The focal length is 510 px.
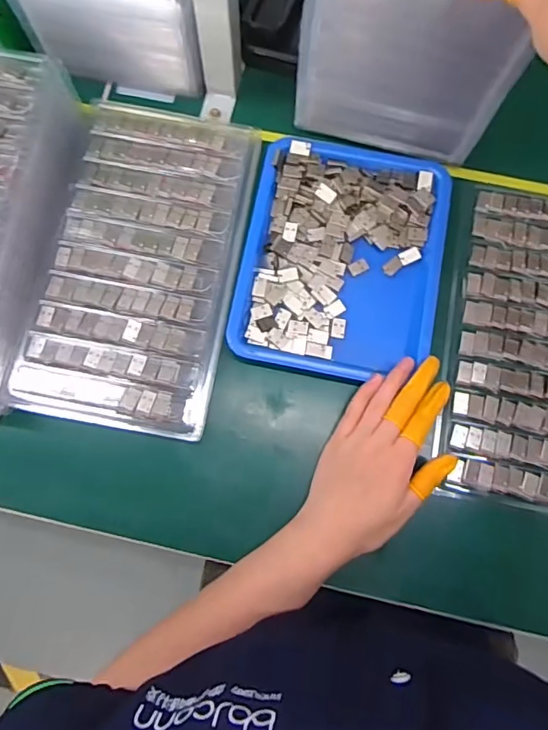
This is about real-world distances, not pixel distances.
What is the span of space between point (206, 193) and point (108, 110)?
13.6cm

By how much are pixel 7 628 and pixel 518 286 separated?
1293mm

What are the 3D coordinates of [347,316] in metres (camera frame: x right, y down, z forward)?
(0.066, -0.045, 0.460)

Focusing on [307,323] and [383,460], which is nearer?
[383,460]

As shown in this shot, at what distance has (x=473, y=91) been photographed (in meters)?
0.41

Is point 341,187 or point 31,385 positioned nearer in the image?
point 31,385

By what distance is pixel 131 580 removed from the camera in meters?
1.31

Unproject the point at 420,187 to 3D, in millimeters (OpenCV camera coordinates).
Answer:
(135, -165, 465)

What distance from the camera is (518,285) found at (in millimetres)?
463

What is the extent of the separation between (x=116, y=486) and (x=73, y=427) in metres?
0.07

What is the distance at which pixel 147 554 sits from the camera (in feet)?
4.36

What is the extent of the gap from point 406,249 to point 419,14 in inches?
7.28

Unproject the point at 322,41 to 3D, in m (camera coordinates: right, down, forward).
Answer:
(0.039, -0.258, 0.392)

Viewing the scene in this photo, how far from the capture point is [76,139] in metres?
0.46

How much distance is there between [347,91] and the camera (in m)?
0.44

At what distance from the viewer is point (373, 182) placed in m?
0.47

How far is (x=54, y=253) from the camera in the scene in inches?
17.28

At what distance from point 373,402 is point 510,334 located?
0.15 metres

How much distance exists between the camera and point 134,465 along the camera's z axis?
0.44 m

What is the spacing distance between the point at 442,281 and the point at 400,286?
0.04 metres
